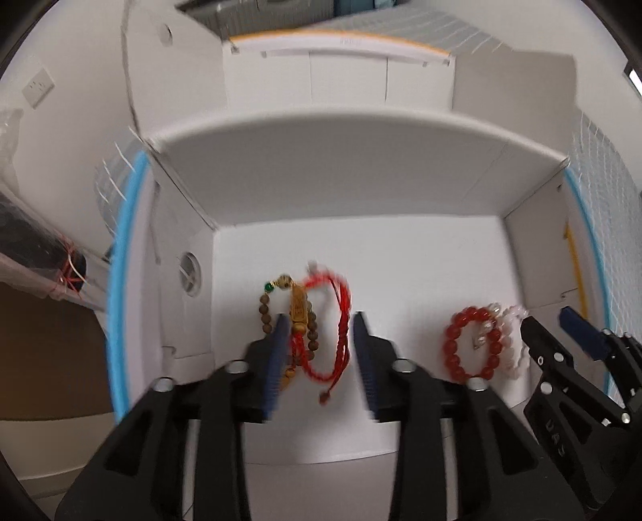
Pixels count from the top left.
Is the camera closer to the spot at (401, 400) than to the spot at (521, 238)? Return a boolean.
true

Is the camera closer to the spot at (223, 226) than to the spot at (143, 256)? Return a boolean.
false

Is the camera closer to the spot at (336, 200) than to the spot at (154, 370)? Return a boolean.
false

